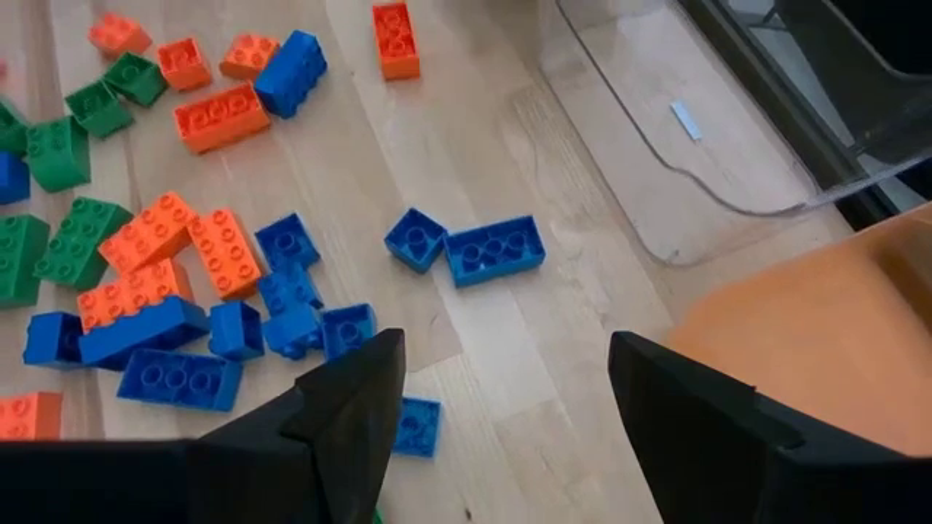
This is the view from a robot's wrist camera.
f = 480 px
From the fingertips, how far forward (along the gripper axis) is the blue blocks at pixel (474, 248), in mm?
Roughly 213 millimetres ahead of the tips.

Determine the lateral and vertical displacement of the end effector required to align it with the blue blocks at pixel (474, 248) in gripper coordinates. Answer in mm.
Move the gripper 8 millimetres to the left and 48 millimetres down.

